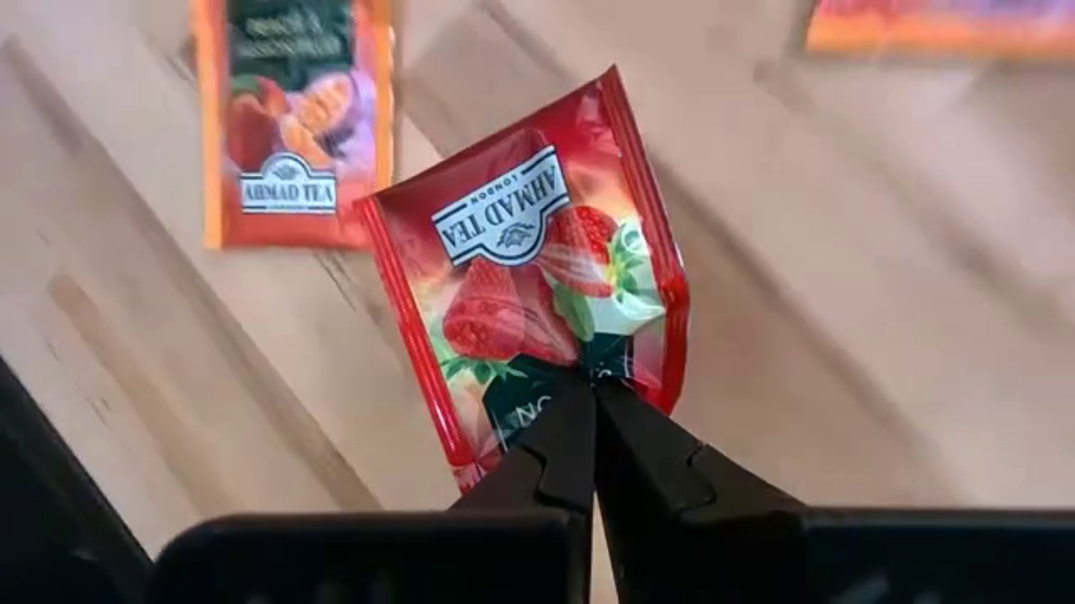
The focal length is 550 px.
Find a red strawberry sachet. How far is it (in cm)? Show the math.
Pixel: (529, 267)
Edges: (401, 332), (670, 231)
Apparent size = √((670 − 401)² + (332 − 231)²) = 287 px
Physical size ≈ 5.8 cm
Distance = focal length × physical size / apparent size = 550 × 5.8 / 287 = 11.1 cm
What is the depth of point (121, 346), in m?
0.19
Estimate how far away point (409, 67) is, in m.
0.15
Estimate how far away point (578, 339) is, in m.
0.10
